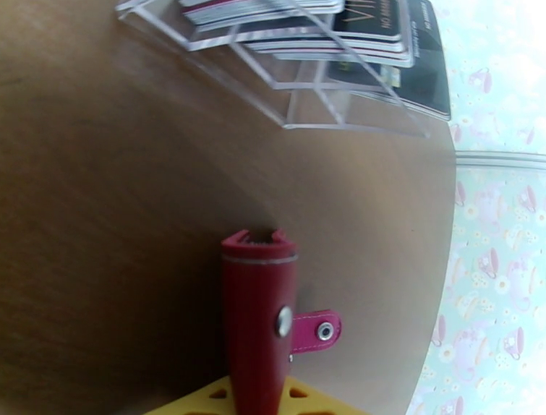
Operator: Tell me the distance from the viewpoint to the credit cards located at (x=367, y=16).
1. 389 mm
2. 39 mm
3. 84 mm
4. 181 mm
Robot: 3.
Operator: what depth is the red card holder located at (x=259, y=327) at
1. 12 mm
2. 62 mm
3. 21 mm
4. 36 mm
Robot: 2.
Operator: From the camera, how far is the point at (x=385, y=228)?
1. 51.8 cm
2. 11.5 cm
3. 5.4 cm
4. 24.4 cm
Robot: 4.
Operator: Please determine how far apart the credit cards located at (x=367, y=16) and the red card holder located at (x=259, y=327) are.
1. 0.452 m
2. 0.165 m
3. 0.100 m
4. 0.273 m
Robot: 3.
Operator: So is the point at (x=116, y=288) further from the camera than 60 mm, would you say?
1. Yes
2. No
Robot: 1.
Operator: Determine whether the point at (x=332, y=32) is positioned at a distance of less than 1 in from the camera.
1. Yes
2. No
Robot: 2.
